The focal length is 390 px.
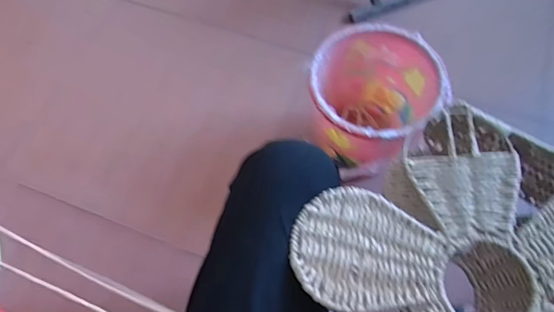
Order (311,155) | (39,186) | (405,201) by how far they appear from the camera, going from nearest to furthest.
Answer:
(311,155)
(405,201)
(39,186)

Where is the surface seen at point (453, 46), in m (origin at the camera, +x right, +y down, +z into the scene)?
(0.551, -0.342, 1.222)

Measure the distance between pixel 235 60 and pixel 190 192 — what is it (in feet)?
1.185

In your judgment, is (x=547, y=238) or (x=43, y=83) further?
(x=43, y=83)

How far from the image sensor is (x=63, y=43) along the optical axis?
1.077m

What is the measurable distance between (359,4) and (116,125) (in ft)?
2.364

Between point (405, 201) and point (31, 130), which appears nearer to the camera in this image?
point (405, 201)

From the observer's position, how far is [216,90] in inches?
39.15

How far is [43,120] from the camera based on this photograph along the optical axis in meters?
1.010

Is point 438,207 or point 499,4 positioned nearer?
point 438,207

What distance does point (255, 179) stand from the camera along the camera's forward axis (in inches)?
16.26

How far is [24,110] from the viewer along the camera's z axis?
1.021 metres

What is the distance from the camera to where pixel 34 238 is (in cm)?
86.5

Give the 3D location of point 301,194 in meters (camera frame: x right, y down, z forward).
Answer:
(0.024, 0.039, 0.392)

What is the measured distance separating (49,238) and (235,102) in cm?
52.7

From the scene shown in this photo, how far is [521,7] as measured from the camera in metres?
1.034

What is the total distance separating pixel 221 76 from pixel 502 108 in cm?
76.4

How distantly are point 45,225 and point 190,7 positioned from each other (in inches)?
26.60

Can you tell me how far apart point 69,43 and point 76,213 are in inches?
18.78

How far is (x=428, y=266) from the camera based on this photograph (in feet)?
1.184

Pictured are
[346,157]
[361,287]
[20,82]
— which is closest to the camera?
[361,287]

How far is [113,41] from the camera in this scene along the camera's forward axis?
3.545 ft

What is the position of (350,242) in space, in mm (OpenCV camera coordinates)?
(70, 82, 373)
